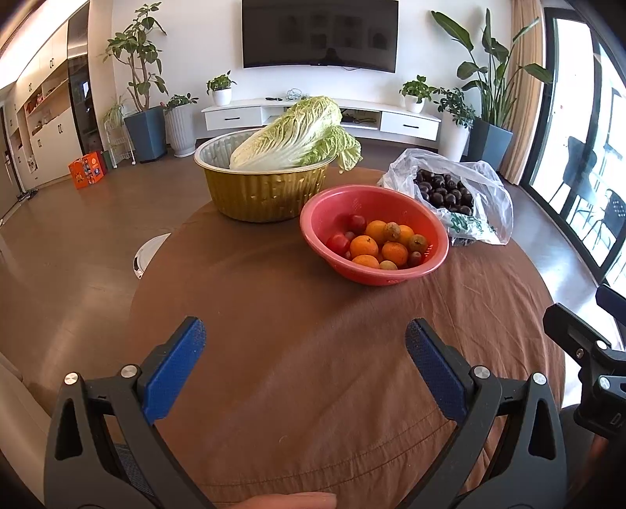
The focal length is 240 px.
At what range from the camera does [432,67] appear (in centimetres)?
149.3

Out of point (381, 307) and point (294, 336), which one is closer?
point (294, 336)

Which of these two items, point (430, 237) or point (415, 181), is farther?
point (415, 181)

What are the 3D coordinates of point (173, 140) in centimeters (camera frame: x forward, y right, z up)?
(186.8, -125.9, 105.1)

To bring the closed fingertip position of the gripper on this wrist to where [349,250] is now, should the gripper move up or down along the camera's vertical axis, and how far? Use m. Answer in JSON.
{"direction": "up", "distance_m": 0.036}

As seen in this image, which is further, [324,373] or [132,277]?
[132,277]

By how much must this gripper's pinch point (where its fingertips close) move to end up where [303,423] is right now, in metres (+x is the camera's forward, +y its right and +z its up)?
(0.043, -0.002, -0.116)

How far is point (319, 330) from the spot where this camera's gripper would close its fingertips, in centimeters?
12.7

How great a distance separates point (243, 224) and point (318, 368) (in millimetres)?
256

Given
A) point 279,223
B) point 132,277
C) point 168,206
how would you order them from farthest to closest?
point 168,206 > point 132,277 > point 279,223

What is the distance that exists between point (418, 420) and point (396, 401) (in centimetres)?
3.2

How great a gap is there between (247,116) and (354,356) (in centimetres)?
207.8

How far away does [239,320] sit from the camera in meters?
0.26

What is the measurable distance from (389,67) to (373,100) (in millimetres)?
372

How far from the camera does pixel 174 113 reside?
166.8 centimetres

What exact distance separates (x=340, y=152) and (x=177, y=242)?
304mm

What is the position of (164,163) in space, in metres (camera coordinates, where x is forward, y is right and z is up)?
(1.925, -1.363, 0.847)

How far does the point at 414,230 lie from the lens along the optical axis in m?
0.34

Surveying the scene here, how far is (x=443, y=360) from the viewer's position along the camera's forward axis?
7.5 cm

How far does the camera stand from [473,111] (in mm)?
1473

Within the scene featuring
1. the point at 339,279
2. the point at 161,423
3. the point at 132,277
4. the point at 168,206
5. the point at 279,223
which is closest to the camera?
the point at 161,423

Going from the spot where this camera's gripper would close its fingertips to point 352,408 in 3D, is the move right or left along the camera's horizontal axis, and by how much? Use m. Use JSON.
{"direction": "right", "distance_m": 0.042}

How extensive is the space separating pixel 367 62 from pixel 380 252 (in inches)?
83.62

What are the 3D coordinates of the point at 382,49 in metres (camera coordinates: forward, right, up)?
(1.474, 0.660, 1.755)

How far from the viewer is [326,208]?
0.35 meters

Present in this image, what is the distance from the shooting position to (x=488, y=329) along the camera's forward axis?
0.23 m

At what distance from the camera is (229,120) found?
5.931ft
